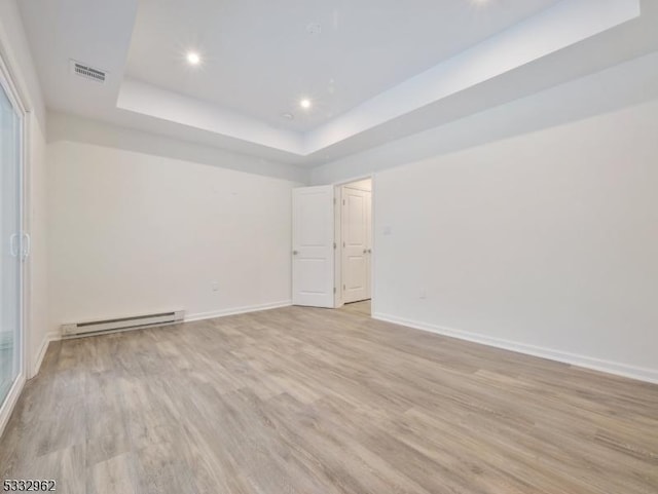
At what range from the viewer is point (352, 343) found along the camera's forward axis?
3.23 meters

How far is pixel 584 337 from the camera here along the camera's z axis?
8.50 feet

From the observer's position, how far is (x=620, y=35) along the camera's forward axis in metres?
2.09

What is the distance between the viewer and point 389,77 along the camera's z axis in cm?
321

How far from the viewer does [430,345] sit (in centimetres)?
317

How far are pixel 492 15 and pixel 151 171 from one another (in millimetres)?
4056

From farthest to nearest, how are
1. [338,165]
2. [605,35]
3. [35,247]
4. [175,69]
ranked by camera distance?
[338,165]
[175,69]
[35,247]
[605,35]

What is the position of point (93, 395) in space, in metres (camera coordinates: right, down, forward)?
(-1.67, 1.06, 2.08)

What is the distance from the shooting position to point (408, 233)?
396 centimetres

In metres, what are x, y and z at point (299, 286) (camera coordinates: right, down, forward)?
(-0.53, 0.70, 5.28)

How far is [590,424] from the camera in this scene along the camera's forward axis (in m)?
1.74

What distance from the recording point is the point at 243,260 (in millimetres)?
4742

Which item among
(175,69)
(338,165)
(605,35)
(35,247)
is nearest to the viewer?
(605,35)

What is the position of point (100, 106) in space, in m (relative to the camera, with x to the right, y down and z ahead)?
(-2.46, -1.52, 3.16)

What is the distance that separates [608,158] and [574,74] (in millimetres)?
791

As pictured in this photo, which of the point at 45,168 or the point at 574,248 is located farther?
the point at 45,168

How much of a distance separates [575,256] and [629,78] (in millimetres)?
1495

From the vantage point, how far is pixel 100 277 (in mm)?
3523

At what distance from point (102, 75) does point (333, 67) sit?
6.99 feet

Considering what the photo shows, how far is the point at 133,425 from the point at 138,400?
340 mm

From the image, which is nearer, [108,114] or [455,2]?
[455,2]

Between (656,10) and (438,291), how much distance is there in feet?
9.25

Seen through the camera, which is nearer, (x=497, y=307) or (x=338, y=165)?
(x=497, y=307)
